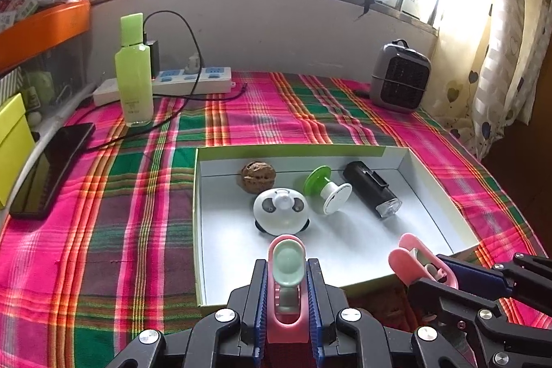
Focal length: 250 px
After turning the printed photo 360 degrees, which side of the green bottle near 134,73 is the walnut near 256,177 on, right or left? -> right
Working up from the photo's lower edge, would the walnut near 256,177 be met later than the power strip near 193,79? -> no
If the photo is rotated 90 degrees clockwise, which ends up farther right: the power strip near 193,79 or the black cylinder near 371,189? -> the power strip
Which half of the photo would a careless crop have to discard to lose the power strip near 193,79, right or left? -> left
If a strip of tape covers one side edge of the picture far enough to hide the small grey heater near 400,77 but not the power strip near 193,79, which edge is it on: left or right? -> right
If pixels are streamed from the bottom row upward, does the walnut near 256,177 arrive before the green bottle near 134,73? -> yes
